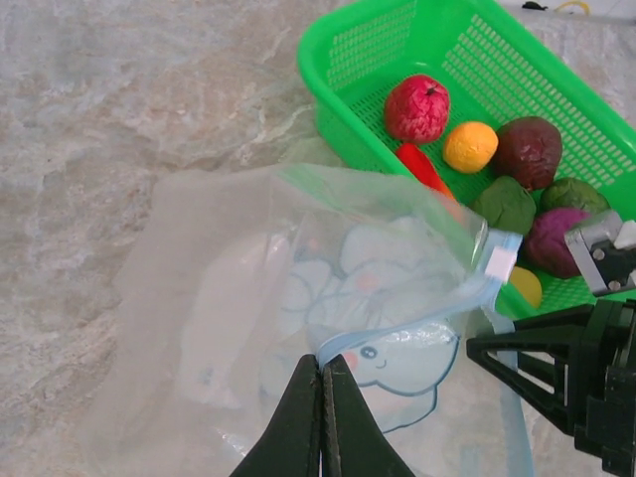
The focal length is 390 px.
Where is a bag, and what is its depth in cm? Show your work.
Position in the image: (256, 268)
Edges: (121, 320), (509, 320)
Apparent span = 509 − 121 = 388 px
Physical span ≈ 30.5 cm
Depth = focal length × physical span ÷ apparent span = 390 × 30.5 ÷ 388 = 30.7 cm
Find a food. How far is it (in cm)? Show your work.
Position in the image: (418, 103)
Edges: (417, 75), (417, 143)
Apparent span = 143 − 75 = 68 px
Physical span ≈ 7.0 cm
Depth = focal length × physical span ÷ apparent span = 390 × 7.0 ÷ 68 = 40.1 cm
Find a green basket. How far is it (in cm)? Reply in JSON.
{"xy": [500, 75], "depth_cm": 45.7}
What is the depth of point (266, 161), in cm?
41.1
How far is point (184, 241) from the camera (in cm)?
34.8
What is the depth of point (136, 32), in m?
0.438
